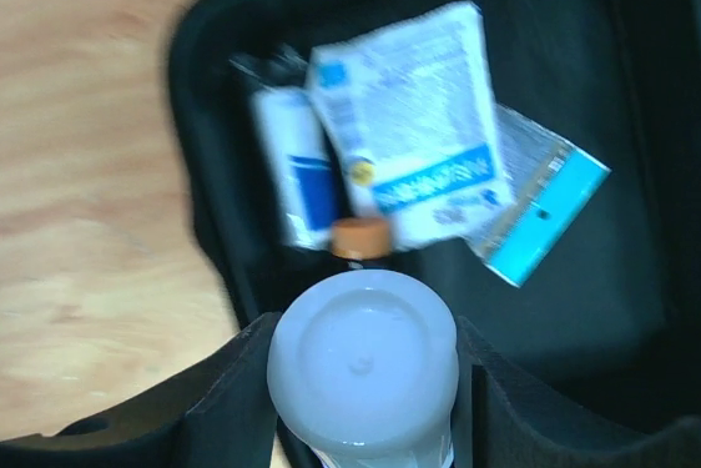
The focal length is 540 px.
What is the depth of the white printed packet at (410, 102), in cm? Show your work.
Physical span ≈ 10.7 cm
Endpoints: (385, 26), (454, 236)
Span in pixels = sqrt((454 - 385)^2 + (236 - 26)^2) = 221 px
Depth = focal length * physical span / span in pixels = 540 * 10.7 / 221 = 26.1 cm
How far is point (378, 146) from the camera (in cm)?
27.3
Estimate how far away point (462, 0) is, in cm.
28.5
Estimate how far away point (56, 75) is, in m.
0.315
